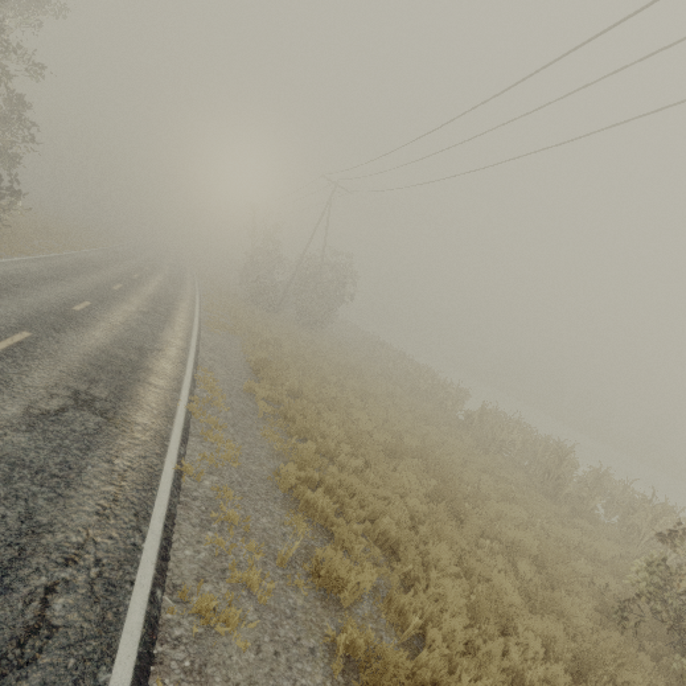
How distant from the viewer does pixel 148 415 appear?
312 inches

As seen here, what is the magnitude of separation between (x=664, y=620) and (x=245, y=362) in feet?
43.2

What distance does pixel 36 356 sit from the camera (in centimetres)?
816

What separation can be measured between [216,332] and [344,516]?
13.2m

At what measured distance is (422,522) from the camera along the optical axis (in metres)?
9.09

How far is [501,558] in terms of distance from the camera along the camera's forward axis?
8232mm

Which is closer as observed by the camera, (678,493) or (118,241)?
(678,493)

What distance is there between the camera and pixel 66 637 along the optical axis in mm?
3359

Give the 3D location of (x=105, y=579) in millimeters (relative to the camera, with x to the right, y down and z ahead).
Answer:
(-2430, 2409, 4068)

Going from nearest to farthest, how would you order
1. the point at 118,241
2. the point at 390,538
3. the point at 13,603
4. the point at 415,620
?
the point at 13,603 → the point at 415,620 → the point at 390,538 → the point at 118,241

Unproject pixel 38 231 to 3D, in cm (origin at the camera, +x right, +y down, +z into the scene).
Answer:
(-1916, -696, 2577)

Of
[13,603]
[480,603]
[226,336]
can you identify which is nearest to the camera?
[13,603]

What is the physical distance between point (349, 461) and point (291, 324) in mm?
20031

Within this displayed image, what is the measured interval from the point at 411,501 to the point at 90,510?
6369mm

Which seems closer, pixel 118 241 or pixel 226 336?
pixel 226 336

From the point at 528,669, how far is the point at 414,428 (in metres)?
10.3

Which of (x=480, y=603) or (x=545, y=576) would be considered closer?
(x=480, y=603)

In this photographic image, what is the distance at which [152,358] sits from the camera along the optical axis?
11180mm

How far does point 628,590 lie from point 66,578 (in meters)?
11.3

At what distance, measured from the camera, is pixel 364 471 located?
34.5ft

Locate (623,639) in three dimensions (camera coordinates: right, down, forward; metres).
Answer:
(4.75, 5.06, 7.31)

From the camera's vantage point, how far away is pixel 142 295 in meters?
18.9

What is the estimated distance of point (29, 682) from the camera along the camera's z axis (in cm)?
293
